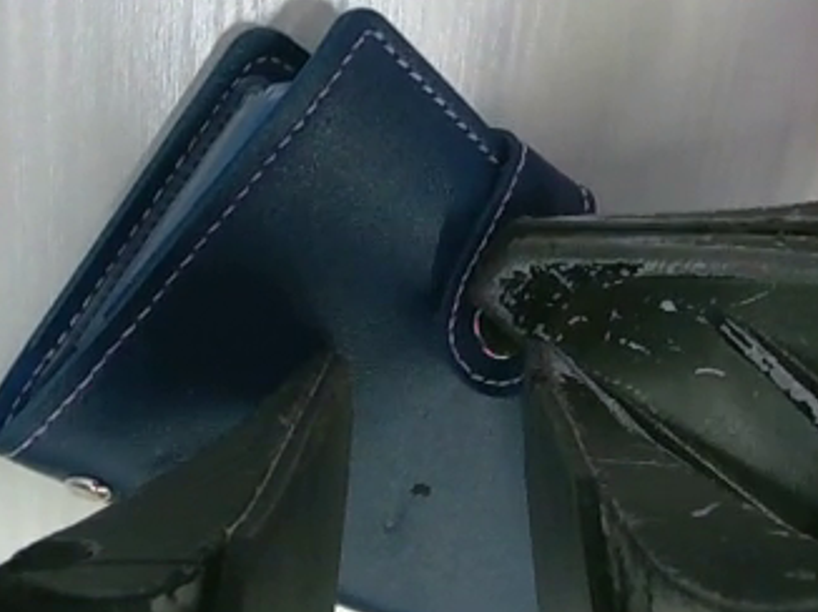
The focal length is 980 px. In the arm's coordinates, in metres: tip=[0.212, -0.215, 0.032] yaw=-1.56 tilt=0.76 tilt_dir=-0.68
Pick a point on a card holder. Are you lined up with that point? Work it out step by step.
Card holder: pixel (322, 204)
Spot straight below the gripper: (407, 352)
Error right in the picture ≈ -0.014 m
Error up in the picture ≈ 0.027 m
Picture right, in the arm's axes = (cos(yaw), sin(yaw)) = (cos(-1.56), sin(-1.56)) = (0.011, -1.000)
Picture up, in the arm's axes = (-sin(yaw), cos(yaw)) = (1.000, 0.011)
Move = error right × picture right + error up × picture up = -0.014 × (0.011, -1.000) + 0.027 × (1.000, 0.011) = (0.027, 0.014) m
New position = tip + move = (0.212, -0.215) + (0.027, 0.014) = (0.239, -0.201) m
Length of the move = √(0.027² + 0.014²) = 0.030 m
Lined up (within 0.02 m)? 0.030 ≥ 0.02, so no
